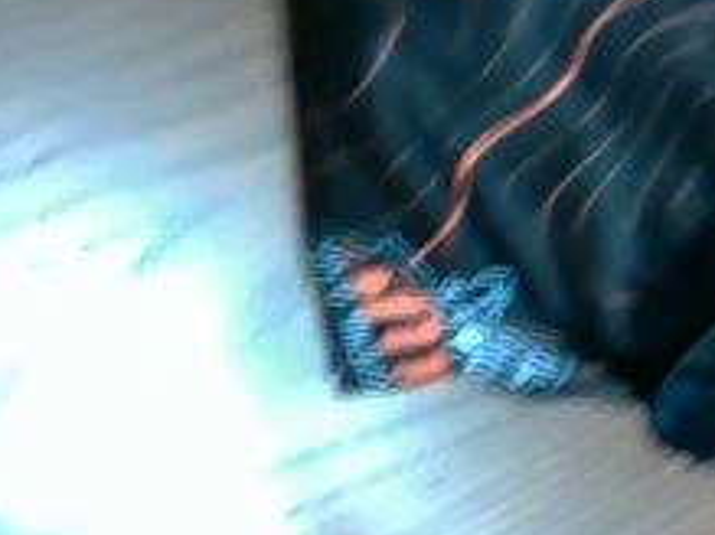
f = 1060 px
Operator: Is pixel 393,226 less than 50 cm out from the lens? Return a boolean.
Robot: True
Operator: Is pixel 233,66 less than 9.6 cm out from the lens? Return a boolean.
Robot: False
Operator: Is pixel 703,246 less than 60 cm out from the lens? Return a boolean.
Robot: True
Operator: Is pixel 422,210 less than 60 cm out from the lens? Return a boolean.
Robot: True
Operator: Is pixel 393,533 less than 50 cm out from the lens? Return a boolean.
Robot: True
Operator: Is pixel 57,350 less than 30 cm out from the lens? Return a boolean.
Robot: True
